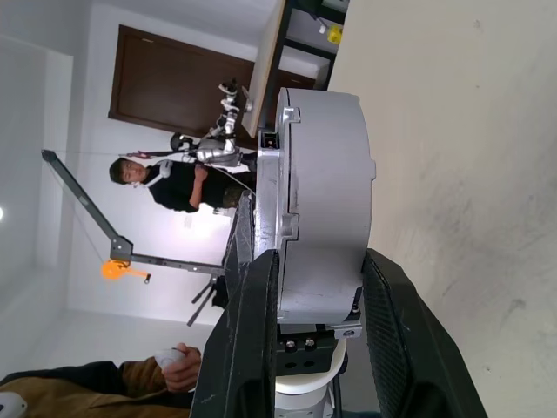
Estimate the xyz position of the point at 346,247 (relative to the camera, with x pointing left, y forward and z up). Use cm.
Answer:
(-2.0, 9.2, -1.1)

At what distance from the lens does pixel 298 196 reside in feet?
0.296

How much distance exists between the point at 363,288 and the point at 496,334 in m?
0.160

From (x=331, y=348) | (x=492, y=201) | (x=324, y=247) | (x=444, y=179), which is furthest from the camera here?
(x=444, y=179)

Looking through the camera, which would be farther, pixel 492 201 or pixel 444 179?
pixel 444 179

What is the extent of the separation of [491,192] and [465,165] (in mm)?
34

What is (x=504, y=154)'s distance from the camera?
0.709 ft

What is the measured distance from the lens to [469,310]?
221mm

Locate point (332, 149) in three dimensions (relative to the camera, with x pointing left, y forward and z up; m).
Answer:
(-0.016, 0.094, 0.016)

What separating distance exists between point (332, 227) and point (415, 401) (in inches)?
1.67

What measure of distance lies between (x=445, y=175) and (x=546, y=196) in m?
0.083

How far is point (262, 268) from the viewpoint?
0.272 feet

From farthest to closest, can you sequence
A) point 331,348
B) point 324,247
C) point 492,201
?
point 492,201 > point 331,348 > point 324,247

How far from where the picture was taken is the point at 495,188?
0.217 m

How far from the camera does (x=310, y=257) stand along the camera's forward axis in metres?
0.093

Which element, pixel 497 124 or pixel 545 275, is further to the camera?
pixel 497 124

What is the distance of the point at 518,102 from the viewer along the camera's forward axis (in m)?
0.212

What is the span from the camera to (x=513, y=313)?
19.2 cm

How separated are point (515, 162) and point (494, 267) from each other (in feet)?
0.215

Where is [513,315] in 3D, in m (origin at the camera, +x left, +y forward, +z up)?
(-0.135, 0.192, -0.062)

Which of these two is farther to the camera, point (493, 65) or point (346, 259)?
point (493, 65)

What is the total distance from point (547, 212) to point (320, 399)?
190 millimetres

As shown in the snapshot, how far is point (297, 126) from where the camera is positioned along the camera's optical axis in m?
0.097
